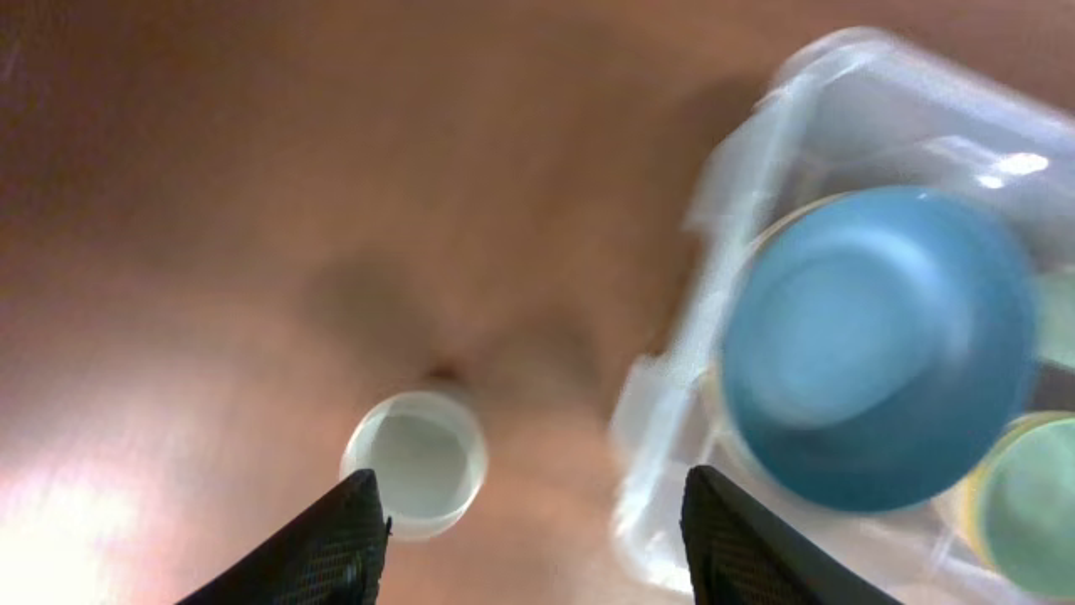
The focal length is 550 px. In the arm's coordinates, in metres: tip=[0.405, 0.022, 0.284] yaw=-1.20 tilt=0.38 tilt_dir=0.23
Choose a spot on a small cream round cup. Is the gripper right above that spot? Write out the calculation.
Small cream round cup: pixel (427, 405)
Where the gripper would land: (512, 319)
Offset right in the picture ≈ -0.055 m
Offset up in the picture ≈ -0.054 m
Picture right, in the arm's axes = (cos(yaw), sin(yaw)) = (cos(-1.20), sin(-1.20)) = (0.362, -0.932)
Picture up, in the arm's axes = (-sin(yaw), cos(yaw)) = (0.932, 0.362)
Move = offset right × picture right + offset up × picture up = -0.055 × (0.362, -0.932) + (-0.054) × (0.932, 0.362) = (-0.070, 0.032) m
New position = tip + move = (0.405, 0.022) + (-0.070, 0.032) = (0.335, 0.054) m
Distance to move = √((-0.070)² + 0.032²) = 0.077 m
Lined up (within 0.02 m)? 0.077 ≥ 0.02, so no
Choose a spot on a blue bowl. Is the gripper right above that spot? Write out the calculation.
Blue bowl: pixel (879, 353)
Where the gripper would land: (512, 319)
Offset right in the picture ≈ 0.252 m
Offset up in the picture ≈ -0.019 m
Picture right, in the arm's axes = (cos(yaw), sin(yaw)) = (cos(-1.20), sin(-1.20)) = (0.362, -0.932)
Picture up, in the arm's axes = (-sin(yaw), cos(yaw)) = (0.932, 0.362)
Move = offset right × picture right + offset up × picture up = 0.252 × (0.362, -0.932) + (-0.019) × (0.932, 0.362) = (0.074, -0.242) m
New position = tip + move = (0.405, 0.022) + (0.074, -0.242) = (0.479, -0.220) m
Distance to move = √(0.074² + (-0.242)²) = 0.253 m
Lined up (within 0.02 m)? 0.253 ≥ 0.02, so no
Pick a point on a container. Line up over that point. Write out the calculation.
Container: pixel (875, 116)
Where the gripper would land: (512, 319)
Offset right in the picture ≈ 0.198 m
Offset up in the picture ≈ 0.124 m
Picture right, in the arm's axes = (cos(yaw), sin(yaw)) = (cos(-1.20), sin(-1.20)) = (0.362, -0.932)
Picture up, in the arm's axes = (-sin(yaw), cos(yaw)) = (0.932, 0.362)
Move = offset right × picture right + offset up × picture up = 0.198 × (0.362, -0.932) + 0.124 × (0.932, 0.362) = (0.187, -0.140) m
New position = tip + move = (0.405, 0.022) + (0.187, -0.140) = (0.592, -0.118) m
Distance to move = √(0.187² + (-0.140)²) = 0.234 m
Lined up before the move (within 0.02 m)? 0.234 ≥ 0.02, so no
